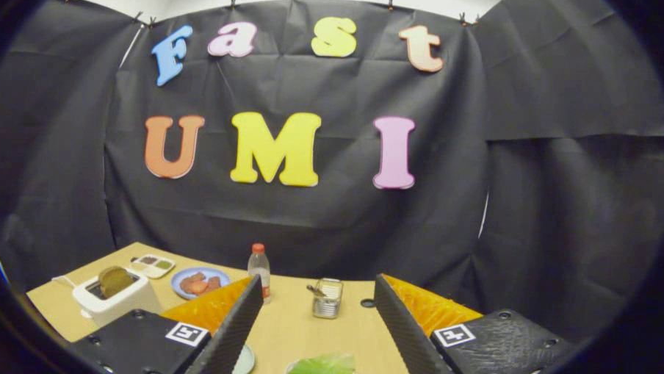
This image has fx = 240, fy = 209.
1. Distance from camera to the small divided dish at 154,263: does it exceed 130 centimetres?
No.
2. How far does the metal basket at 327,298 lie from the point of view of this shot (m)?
Approximately 0.57 metres.
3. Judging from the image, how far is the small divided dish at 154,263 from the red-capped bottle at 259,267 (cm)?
Approximately 49 centimetres.
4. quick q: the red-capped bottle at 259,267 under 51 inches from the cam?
Yes.
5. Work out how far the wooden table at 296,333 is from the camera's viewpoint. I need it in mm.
Approximately 489 millimetres.
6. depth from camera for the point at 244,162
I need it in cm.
Approximately 90 centimetres.
